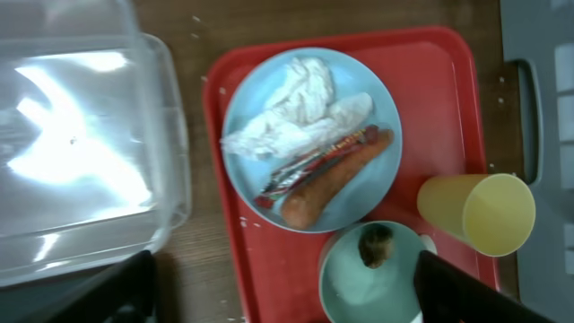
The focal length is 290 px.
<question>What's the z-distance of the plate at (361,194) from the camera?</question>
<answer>Around 31.5cm.</answer>
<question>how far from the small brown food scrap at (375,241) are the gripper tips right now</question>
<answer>Around 23.1cm.</answer>
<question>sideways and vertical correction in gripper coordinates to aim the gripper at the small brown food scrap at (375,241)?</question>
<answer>9.1cm to the right, then 13.4cm down.</answer>
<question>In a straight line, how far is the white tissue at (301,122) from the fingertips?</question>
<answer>Around 20.1cm.</answer>
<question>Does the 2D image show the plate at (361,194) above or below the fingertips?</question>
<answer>Above.</answer>
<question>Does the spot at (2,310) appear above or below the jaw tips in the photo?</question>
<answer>Below.</answer>
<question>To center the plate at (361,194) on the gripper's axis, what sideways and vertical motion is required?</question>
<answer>8.0cm to the right, then 9.7cm down.</answer>
